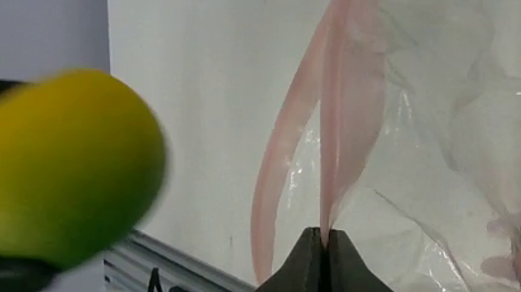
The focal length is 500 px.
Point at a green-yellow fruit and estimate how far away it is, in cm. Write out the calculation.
Location: (48, 172)
Opposite edges: (0, 96), (92, 257)
Apparent size = √((92 - 0)² + (257 - 96)²) = 185 px
Physical size ≈ 5.6 cm
Depth = focal length × physical size / apparent size = 500 × 5.6 / 185 = 15.1 cm
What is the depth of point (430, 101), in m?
0.360
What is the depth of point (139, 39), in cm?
65.5
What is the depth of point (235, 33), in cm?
52.5
